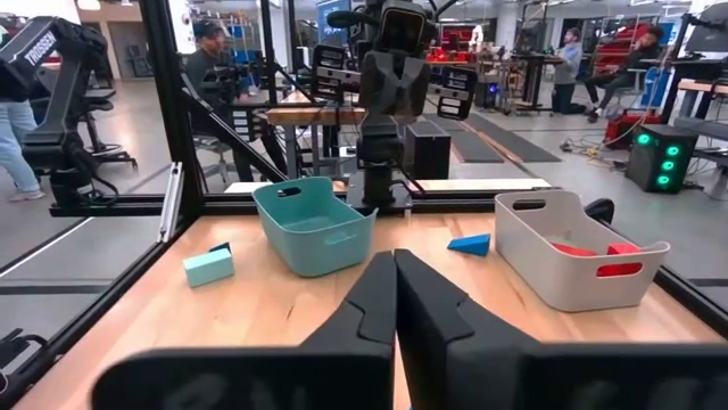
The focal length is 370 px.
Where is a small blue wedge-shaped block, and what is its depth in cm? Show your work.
Pixel: (473, 245)
Opposite edges: (449, 244), (488, 244)
Size in the image = 488 - 449 = 39 px
True size ≈ 5.8 cm
Distance = focal length × true size / size in the image = 370 × 5.8 / 39 = 55.0 cm
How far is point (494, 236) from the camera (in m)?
0.613
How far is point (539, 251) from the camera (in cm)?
45.3
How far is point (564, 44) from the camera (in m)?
4.873
